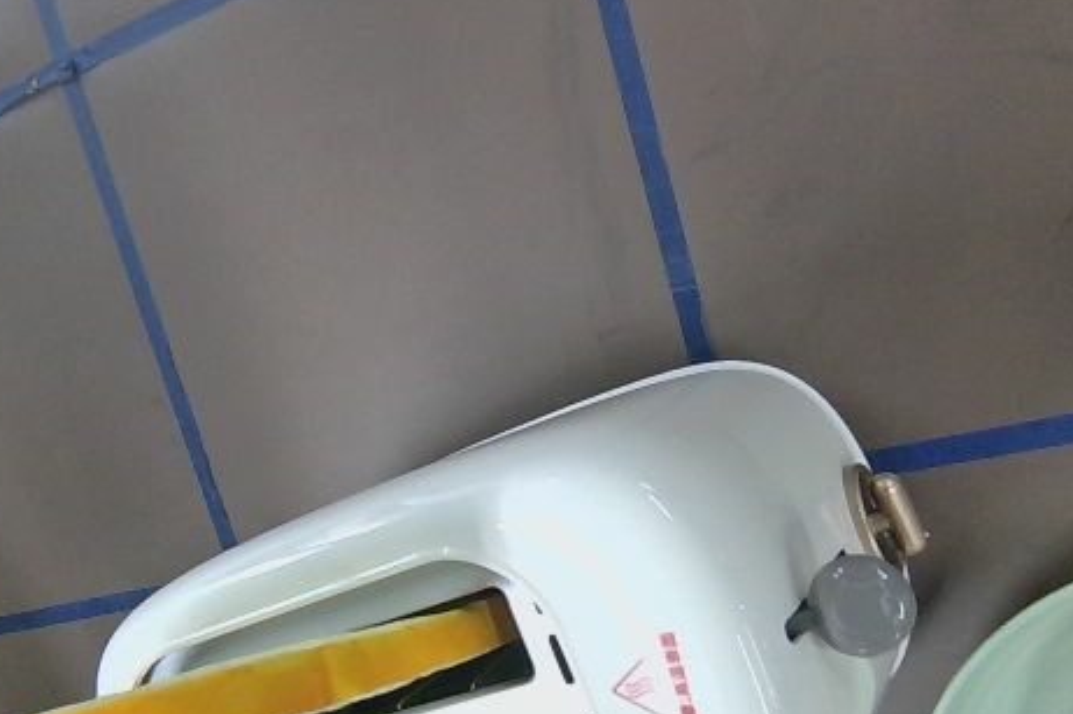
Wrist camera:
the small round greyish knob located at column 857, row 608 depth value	25 cm.
